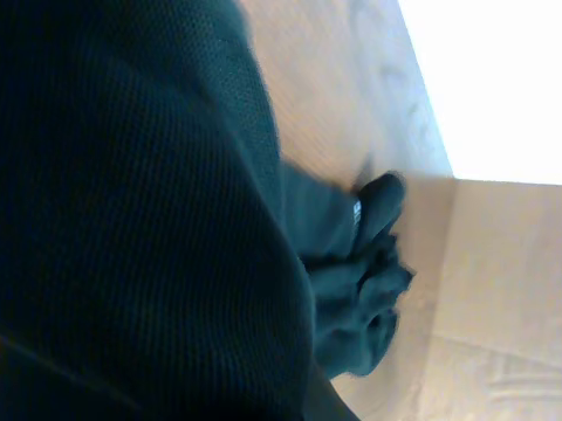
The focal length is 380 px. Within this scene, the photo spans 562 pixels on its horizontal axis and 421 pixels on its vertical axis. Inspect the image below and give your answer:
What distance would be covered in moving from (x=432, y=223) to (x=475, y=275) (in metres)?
0.255

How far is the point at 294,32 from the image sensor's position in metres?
0.262

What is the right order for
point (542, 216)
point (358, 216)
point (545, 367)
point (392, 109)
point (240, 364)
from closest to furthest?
point (240, 364), point (358, 216), point (392, 109), point (545, 367), point (542, 216)

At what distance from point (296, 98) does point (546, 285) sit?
0.874 meters

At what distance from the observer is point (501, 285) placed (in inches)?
36.12

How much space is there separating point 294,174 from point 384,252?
139mm

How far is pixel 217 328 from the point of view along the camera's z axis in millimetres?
62

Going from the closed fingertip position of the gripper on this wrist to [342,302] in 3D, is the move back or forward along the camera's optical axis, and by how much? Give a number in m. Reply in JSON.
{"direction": "forward", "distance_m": 0.211}

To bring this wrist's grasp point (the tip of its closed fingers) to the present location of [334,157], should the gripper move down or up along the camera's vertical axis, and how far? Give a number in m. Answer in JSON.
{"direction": "up", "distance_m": 0.081}

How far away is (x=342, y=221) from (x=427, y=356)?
2.585ft

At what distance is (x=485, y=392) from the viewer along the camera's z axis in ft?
2.887

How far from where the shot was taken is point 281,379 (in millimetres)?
67

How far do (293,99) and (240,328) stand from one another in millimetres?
230

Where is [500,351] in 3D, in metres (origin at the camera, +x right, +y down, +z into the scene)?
(0.498, 0.321, 0.885)

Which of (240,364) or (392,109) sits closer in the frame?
(240,364)

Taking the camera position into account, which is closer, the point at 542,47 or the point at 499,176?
the point at 542,47

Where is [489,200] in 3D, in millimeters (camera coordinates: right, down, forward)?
(520, -25, 974)

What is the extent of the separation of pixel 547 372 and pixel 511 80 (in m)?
0.644

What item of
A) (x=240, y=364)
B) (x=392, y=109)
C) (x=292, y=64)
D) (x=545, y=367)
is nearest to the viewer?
(x=240, y=364)

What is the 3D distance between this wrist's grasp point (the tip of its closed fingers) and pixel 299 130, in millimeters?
211

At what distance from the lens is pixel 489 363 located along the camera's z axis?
889mm

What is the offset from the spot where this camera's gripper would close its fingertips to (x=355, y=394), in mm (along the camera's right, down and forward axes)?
(99, 198, 387)

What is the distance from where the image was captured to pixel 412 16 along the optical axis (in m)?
0.486

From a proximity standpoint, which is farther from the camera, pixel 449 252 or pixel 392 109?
pixel 449 252

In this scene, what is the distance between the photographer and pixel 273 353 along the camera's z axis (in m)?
0.065

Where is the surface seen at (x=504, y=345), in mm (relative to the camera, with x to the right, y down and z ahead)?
(505, 308, 886)

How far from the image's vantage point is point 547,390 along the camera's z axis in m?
0.830
